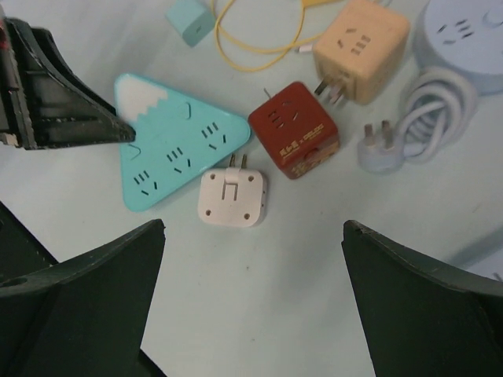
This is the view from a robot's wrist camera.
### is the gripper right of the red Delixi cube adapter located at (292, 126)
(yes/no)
No.

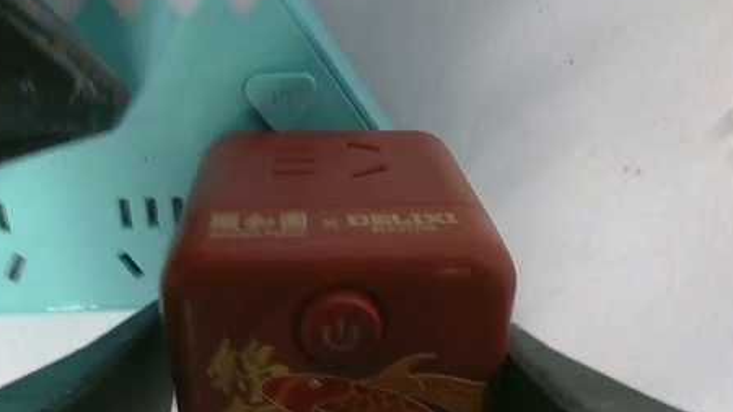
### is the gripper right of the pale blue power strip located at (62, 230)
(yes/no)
Yes.

